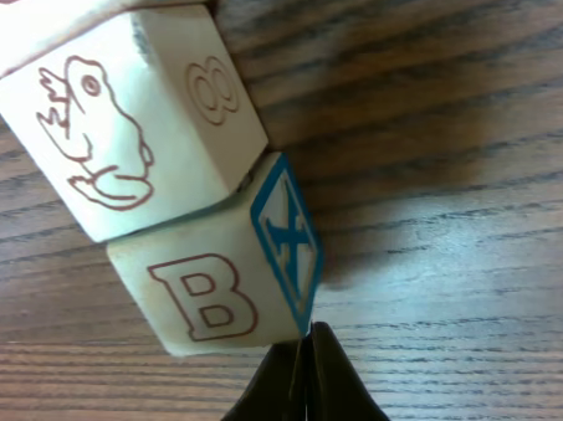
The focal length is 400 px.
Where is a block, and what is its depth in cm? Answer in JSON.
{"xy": [127, 111], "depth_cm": 6.0}
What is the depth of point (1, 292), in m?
0.130
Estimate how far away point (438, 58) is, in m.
0.079
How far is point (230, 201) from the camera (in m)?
0.071
